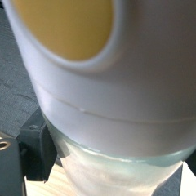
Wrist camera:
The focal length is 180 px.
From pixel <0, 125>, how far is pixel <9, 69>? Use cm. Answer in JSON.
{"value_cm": 7.9}

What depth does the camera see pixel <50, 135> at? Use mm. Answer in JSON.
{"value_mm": 81}

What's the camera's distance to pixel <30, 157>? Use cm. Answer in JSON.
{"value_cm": 7.4}

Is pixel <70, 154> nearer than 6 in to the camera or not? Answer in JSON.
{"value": true}

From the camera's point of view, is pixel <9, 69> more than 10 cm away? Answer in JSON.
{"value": true}

